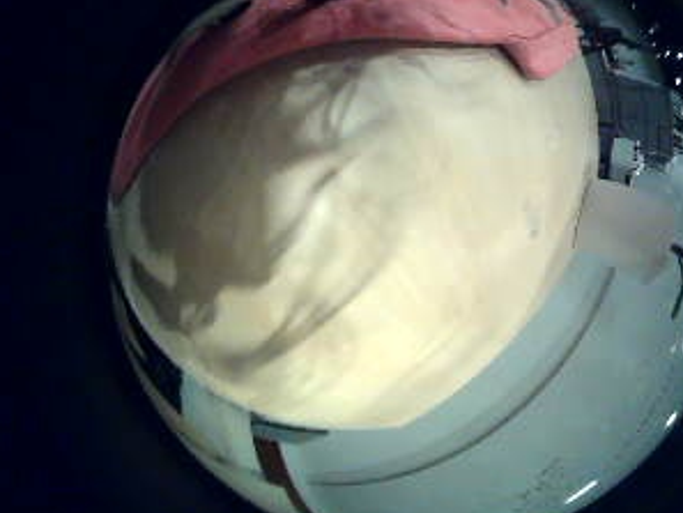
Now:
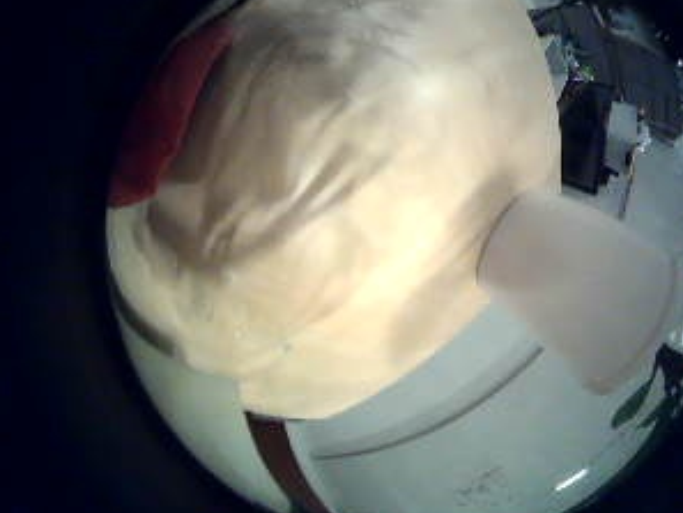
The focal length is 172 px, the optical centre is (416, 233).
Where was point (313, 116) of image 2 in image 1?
[571, 111]
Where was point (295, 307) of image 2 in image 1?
[553, 194]
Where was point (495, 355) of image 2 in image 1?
[541, 349]
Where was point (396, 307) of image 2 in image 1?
[563, 226]
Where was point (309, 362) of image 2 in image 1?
[521, 273]
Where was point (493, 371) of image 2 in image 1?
[541, 364]
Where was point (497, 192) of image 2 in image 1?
[587, 173]
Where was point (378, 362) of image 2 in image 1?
[530, 297]
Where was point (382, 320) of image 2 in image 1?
[557, 236]
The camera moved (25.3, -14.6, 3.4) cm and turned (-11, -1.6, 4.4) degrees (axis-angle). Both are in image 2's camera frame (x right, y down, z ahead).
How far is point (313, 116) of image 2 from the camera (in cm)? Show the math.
Match in image 1: (571, 111)
Lens distortion: too large to triangulate
Depth by eye ≈ 6.9 cm
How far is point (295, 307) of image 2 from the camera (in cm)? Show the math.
Match in image 1: (553, 194)
Lens distortion: too large to triangulate
Depth by eye ≈ 11.2 cm
